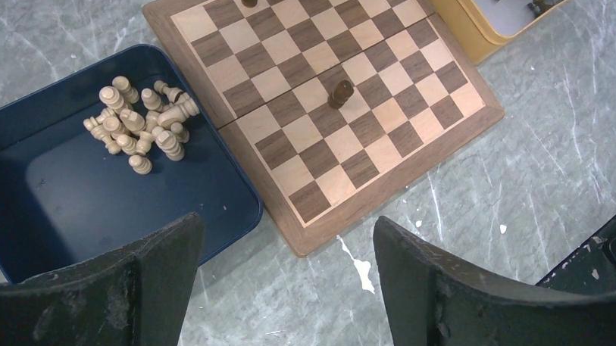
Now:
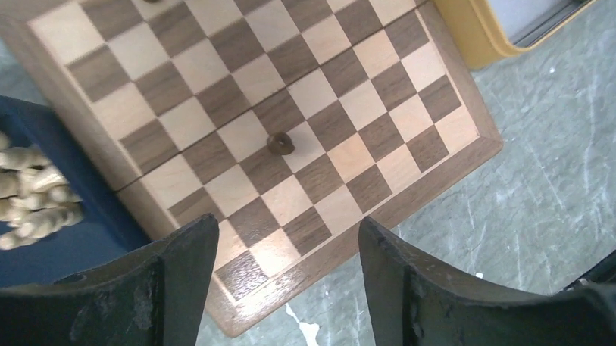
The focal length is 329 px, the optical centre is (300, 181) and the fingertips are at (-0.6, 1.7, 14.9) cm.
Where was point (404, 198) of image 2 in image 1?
[433, 148]
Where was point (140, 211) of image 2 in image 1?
[234, 144]
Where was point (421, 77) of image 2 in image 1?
[436, 61]
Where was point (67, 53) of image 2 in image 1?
[193, 35]
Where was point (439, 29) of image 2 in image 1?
[444, 30]
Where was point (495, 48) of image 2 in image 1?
[487, 39]
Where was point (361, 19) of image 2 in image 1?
[389, 22]
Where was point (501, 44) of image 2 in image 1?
[491, 35]
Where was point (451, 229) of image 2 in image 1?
[473, 185]
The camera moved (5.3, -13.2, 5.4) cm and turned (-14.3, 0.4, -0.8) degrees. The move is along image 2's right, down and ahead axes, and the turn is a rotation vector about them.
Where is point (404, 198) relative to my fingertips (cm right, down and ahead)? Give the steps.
In image 1: (433, 148)
Lens distortion: small
Corrected for the turn = (433, 148) rotated by (14.3, -0.4, 0.8) degrees = (439, 63)
Shift in y = 63 - 198 = -135 px
Pixels from centre = 63 - 181 = -118 px
Depth = (focal length * move down - pixels from centre * move ahead) / shift = (329 * (-13.2) - (-118) * 5.4) / (-135) = (-4342.8 - (-637.2)) / (-135) = -3705.6 / (-135) = 27.4 cm
Right of the camera = (x - centre x) * depth / focal length = (404 - 300) * 27.4 / 329 = 8.7 cm
Down from the camera = (y - centre y) * depth / focal length = (198 - 181) * 27.4 / 329 = 1.4 cm
From the fingertips = (right, down, depth) - fingertips = (8.7, 1.4, 27.4) - (-0.6, 1.7, 14.9) = (9.3, -0.3, 12.5) cm
Between the fingers? no
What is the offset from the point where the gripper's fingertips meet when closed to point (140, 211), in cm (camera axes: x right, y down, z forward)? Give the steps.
In image 1: (234, 144)
Lens distortion: small
Corrected for the turn = (234, 144) rotated by (14.3, -0.4, 0.8) degrees = (229, 55)
Shift in y = 55 - 211 = -156 px
Pixels from centre = 55 - 181 = -126 px
Depth = (focal length * move down - pixels from centre * move ahead) / shift = (329 * (-13.2) - (-126) * 5.4) / (-156) = (-4342.8 - (-680.4)) / (-156) = -3662.4 / (-156) = 23.5 cm
Right of the camera = (x - centre x) * depth / focal length = (140 - 300) * 23.5 / 329 = -11.4 cm
Down from the camera = (y - centre y) * depth / focal length = (211 - 181) * 23.5 / 329 = 2.1 cm
From the fingertips = (right, down, depth) - fingertips = (-11.4, 2.1, 23.5) - (-0.6, 1.7, 14.9) = (-10.8, 0.4, 8.6) cm
Between the fingers? no
